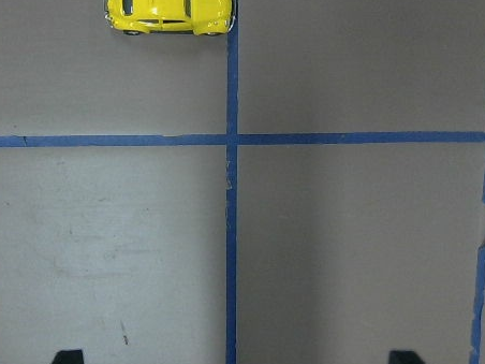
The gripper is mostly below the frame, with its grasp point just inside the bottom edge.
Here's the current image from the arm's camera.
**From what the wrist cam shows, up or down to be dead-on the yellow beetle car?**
up

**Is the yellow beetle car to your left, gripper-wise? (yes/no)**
Yes.

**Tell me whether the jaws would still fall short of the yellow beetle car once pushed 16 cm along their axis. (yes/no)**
Yes.

